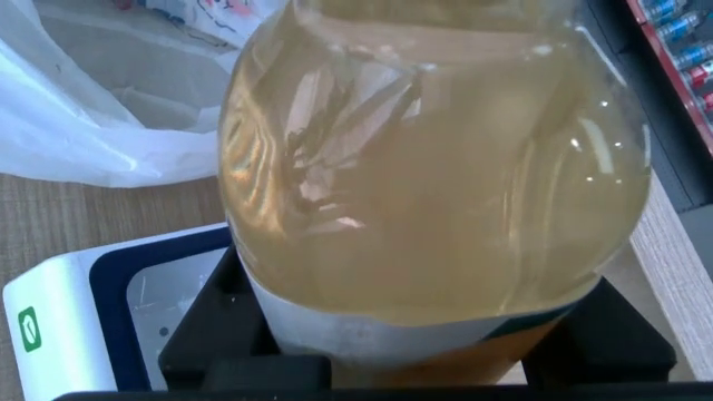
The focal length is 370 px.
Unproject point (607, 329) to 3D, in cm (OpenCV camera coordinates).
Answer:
(4.8, 2.5, 6.8)

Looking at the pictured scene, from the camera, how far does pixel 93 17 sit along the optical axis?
0.266 m

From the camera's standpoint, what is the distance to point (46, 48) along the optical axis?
174mm

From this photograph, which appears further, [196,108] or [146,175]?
[196,108]

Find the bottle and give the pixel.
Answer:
(433, 167)

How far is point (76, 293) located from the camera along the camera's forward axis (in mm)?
158

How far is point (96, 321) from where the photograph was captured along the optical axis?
6.32 inches

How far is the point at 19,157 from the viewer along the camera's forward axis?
0.169 m

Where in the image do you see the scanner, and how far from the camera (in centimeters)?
(100, 318), 16.2 centimeters

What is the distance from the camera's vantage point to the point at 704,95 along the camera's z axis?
1.402 meters

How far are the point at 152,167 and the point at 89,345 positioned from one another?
0.088m

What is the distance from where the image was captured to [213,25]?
0.336 metres

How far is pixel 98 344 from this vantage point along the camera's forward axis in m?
0.158

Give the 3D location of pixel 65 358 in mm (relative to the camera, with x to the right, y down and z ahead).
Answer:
(-123, 69, 152)

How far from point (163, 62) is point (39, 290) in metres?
0.208

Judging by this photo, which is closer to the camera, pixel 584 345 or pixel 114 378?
pixel 584 345

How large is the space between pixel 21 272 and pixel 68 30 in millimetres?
172

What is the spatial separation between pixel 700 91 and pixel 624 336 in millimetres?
1931
